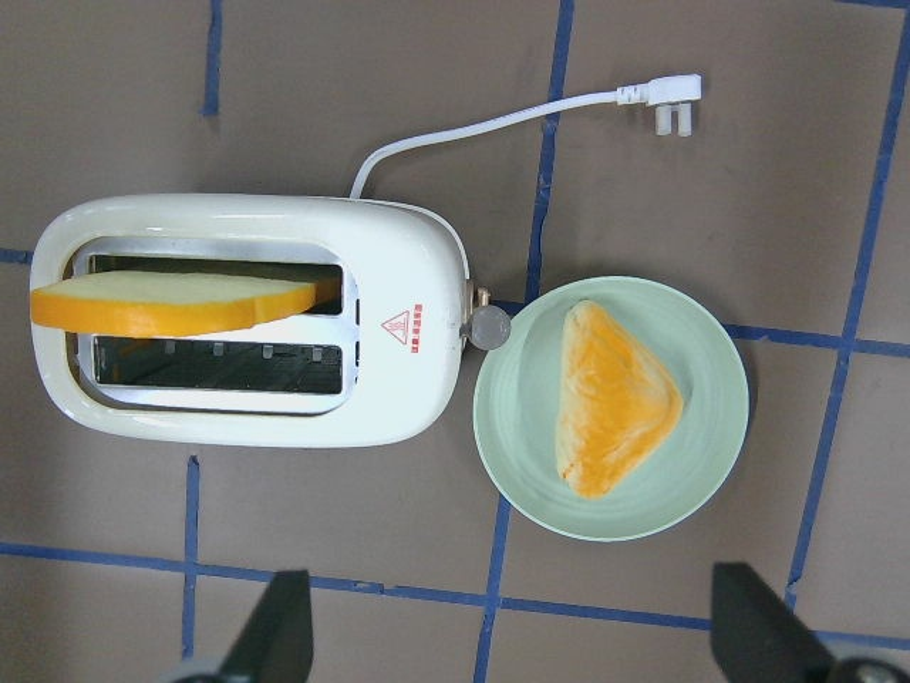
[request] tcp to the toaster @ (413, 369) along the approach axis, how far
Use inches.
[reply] Approx. 7.1 inches.
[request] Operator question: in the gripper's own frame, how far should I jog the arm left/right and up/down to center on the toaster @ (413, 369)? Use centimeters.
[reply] Go 3.6 centimeters left and 2.8 centimeters up.
